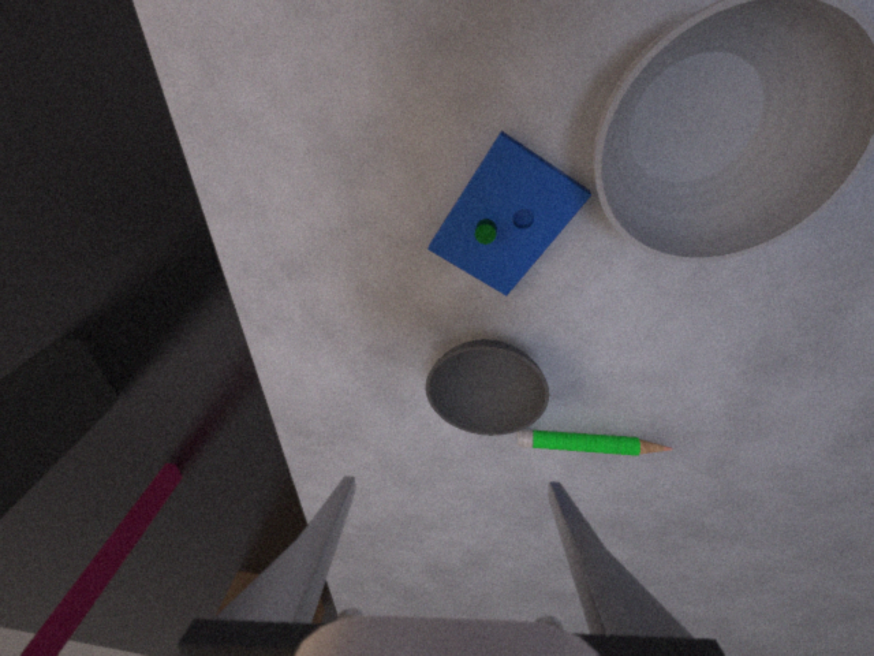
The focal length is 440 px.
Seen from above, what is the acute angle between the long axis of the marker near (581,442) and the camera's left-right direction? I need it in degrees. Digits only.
4
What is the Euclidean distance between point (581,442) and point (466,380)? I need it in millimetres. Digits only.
114
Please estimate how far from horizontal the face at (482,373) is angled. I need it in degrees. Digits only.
0
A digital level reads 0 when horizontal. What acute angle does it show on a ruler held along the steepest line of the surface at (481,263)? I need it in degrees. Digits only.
0
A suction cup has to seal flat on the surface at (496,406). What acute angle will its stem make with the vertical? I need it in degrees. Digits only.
51
